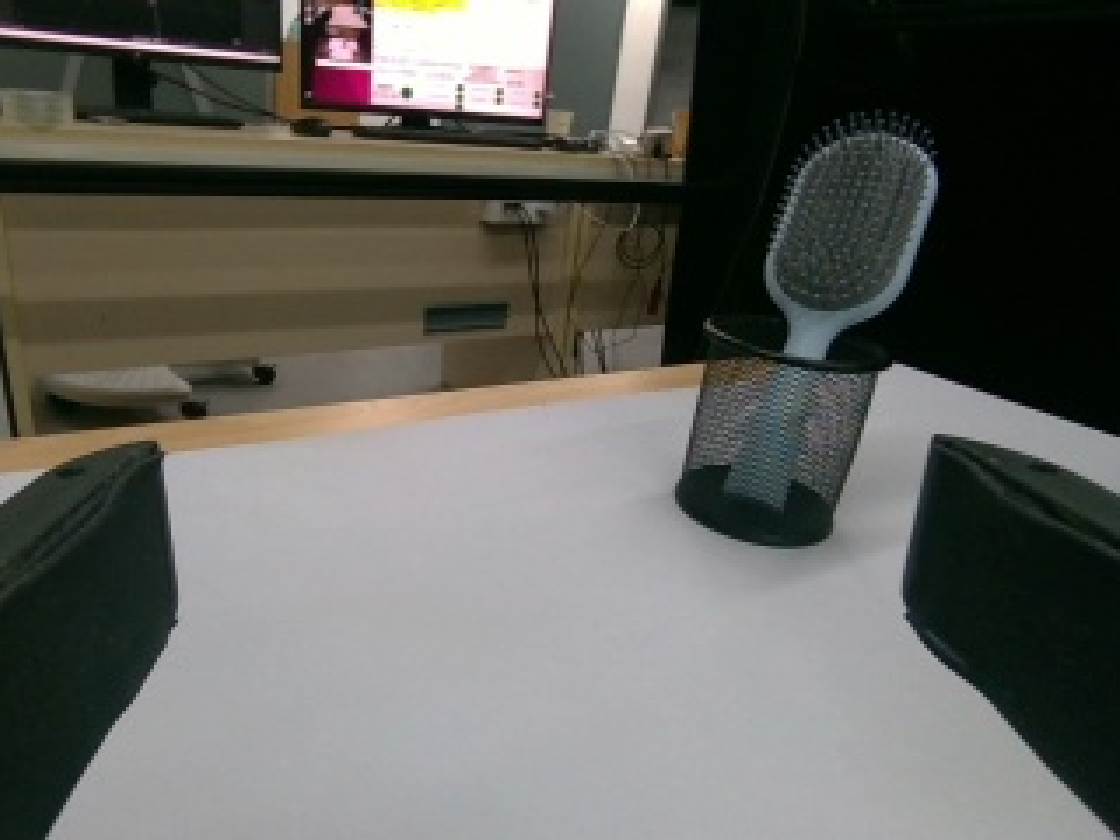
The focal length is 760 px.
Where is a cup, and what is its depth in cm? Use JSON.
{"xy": [782, 404], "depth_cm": 35.2}
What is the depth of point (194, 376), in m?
2.135
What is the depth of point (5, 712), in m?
0.059
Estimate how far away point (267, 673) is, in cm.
26.1
